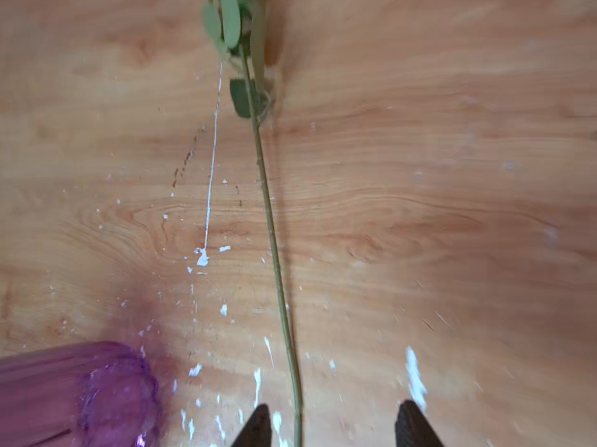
**Question:** Please identify which of the surface at (10, 216) and the desk @ (531, 206) is nearest the camera.
**Answer:** the desk @ (531, 206)

**Question:** The surface at (211, 240) or the surface at (555, 64), which one's closer?
**Answer:** the surface at (555, 64)

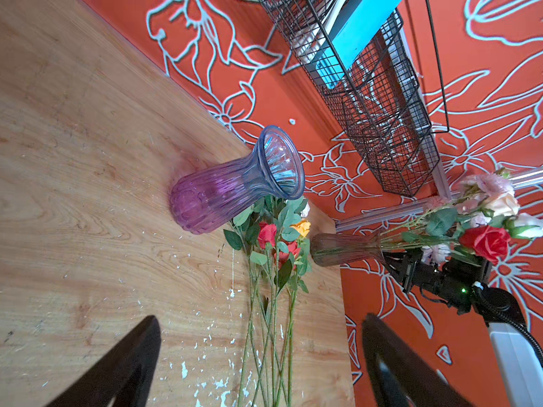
**Question:** Please identify which of the purple vase @ (231, 187) and the surface at (444, 170) is nearest the camera.
**Answer:** the purple vase @ (231, 187)

**Question:** The surface at (216, 87) or the surface at (114, 220), which one's closer?
**Answer:** the surface at (114, 220)

